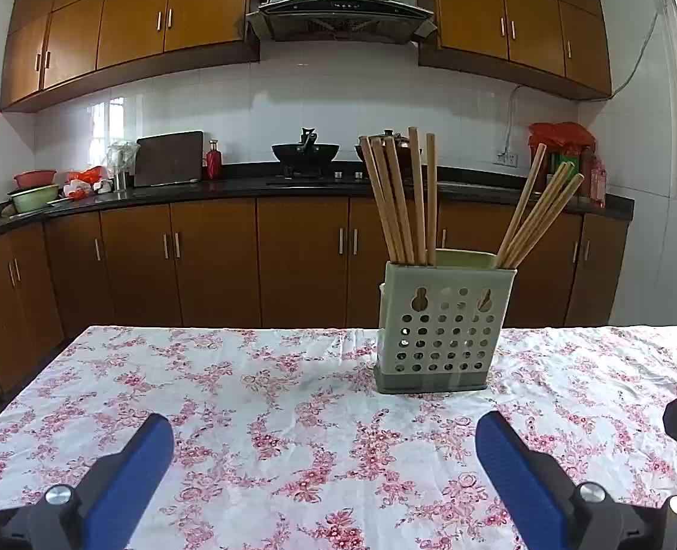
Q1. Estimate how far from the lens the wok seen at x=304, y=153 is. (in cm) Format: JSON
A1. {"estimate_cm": 151.9}

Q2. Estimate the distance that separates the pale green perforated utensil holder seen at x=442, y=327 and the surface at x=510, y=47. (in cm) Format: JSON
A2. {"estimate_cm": 179.8}

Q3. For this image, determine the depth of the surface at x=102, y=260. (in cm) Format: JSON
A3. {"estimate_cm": 143.8}

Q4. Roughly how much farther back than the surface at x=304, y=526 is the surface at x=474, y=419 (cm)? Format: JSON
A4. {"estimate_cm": 11.5}

